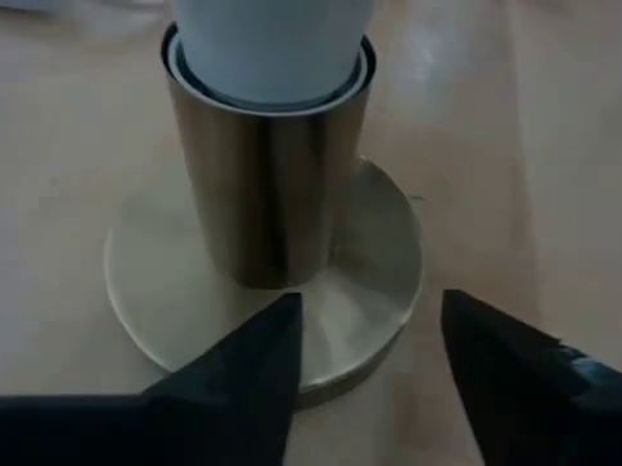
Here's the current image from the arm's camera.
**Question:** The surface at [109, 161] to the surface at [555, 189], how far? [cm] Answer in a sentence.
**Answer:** A straight line from the surface at [109, 161] to the surface at [555, 189] would be 18.1 cm long.

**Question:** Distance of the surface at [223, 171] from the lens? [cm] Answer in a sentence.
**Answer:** By my estimate, the surface at [223, 171] is 9.0 cm from the camera.

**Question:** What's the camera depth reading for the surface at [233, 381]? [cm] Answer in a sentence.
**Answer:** Looking through the camera, the surface at [233, 381] is about 6.3 cm away.

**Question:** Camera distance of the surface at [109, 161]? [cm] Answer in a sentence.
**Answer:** Relative to the camera, the surface at [109, 161] sits at a depth of 16.3 cm.

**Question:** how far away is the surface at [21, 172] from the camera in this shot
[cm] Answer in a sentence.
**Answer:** The range from the camera to the surface at [21, 172] is 15.7 cm.

